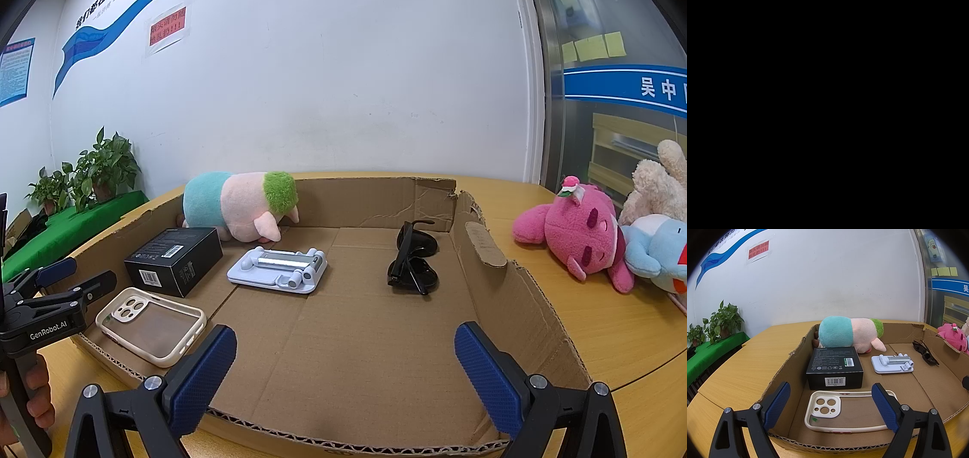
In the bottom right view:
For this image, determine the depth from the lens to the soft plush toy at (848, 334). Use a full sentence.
The estimated depth of the soft plush toy at (848, 334) from the camera is 11.2 inches.
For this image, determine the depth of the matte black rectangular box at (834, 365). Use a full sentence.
The estimated depth of the matte black rectangular box at (834, 365) from the camera is 8.0 inches.
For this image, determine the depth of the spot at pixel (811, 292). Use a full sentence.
The estimated depth of the spot at pixel (811, 292) from the camera is 30.3 inches.
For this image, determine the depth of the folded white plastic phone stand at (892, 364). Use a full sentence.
The estimated depth of the folded white plastic phone stand at (892, 364) from the camera is 9.3 inches.
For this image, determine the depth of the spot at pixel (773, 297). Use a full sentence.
The estimated depth of the spot at pixel (773, 297) from the camera is 30.8 inches.
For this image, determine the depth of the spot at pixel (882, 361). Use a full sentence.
The estimated depth of the spot at pixel (882, 361) from the camera is 9.5 inches.
